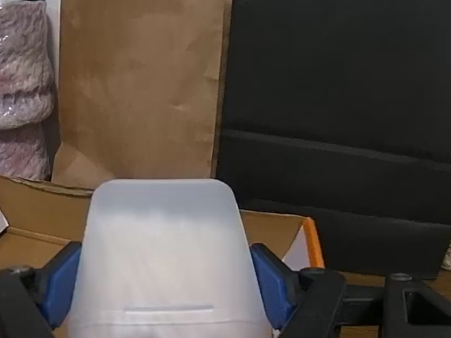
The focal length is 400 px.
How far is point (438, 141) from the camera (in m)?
0.304
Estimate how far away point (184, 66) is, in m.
0.400
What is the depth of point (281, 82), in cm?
33.8
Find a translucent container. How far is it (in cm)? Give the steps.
Position in the image: (167, 286)
Endpoints: (78, 274), (255, 276)
Size in pixels = √((255 - 78)² + (276 - 274)²) = 177 px
Actual size ≈ 5.2 cm
Distance from the camera = focal length × actual size / size in pixels = 400 × 5.2 / 177 = 11.8 cm
